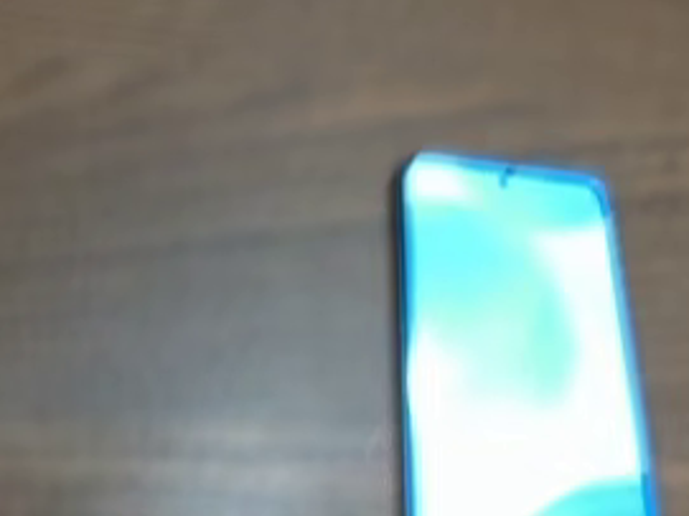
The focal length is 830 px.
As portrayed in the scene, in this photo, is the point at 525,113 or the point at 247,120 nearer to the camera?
the point at 247,120

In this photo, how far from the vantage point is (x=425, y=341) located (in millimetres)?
257

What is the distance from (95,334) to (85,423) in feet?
0.08

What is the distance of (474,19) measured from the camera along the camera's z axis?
1.050ft

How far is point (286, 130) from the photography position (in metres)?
0.28

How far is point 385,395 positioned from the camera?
25.5cm

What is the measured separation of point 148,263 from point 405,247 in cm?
8.1

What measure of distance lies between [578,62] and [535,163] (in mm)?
54

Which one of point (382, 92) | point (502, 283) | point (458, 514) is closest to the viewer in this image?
point (458, 514)

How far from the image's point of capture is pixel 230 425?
23.9cm

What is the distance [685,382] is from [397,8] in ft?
0.54

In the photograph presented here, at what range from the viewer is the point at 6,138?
0.25 m

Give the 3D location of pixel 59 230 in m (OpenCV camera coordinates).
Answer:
(-0.087, -0.009, 0.246)

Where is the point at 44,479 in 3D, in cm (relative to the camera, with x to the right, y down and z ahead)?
(-8.1, 5.9, 22.1)

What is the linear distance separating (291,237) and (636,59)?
16.7 centimetres

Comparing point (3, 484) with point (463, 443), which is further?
point (463, 443)

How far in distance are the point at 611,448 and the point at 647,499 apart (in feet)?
0.06

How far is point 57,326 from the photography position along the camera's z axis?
236mm

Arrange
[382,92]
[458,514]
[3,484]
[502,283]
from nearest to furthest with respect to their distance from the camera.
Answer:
[3,484]
[458,514]
[502,283]
[382,92]

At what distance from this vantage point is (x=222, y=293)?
9.95 inches

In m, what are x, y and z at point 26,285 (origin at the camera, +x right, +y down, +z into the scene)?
(-0.093, 0.008, 0.237)

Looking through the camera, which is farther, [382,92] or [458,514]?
[382,92]

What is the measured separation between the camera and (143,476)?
0.749 ft
